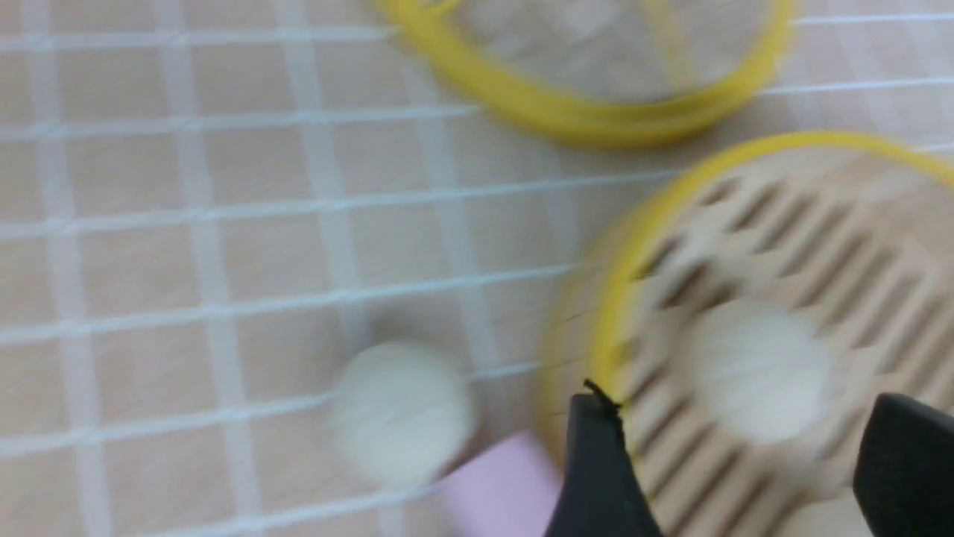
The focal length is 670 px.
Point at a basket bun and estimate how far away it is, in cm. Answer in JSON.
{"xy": [756, 370], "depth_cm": 22.7}
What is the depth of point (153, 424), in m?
0.234
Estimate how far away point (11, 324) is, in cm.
23.1
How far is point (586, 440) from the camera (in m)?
0.098
